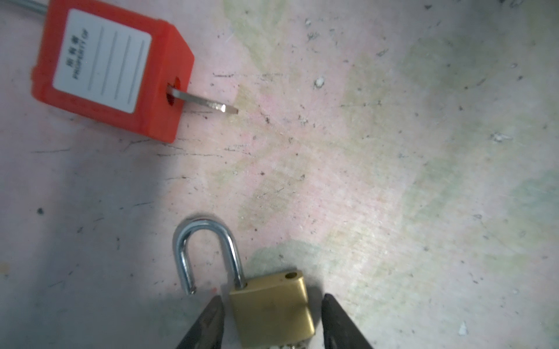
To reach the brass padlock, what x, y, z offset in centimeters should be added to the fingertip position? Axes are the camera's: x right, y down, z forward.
(0.0, -0.5, -0.5)
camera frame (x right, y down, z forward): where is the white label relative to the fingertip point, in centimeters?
(-5.9, -9.9, -2.4)
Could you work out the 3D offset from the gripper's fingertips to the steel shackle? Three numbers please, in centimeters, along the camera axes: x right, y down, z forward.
(-3.6, -3.6, 0.0)
